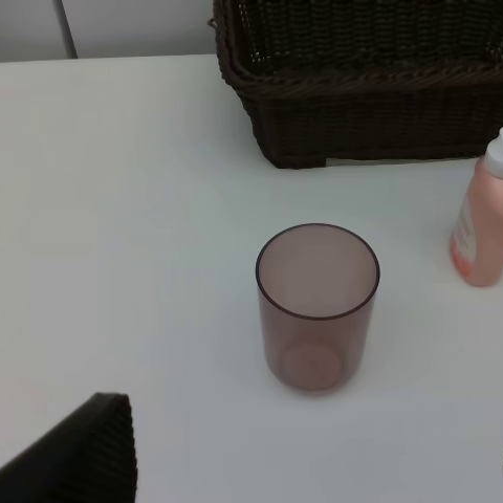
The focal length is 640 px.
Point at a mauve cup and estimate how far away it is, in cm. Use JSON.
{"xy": [316, 304], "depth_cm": 41.3}
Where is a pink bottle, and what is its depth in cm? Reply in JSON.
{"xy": [489, 210], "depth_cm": 42.2}
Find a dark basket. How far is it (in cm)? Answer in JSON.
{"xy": [403, 105], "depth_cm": 49.5}
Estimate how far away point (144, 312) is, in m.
0.45
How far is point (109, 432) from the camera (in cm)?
10.4
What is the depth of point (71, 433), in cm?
9.6
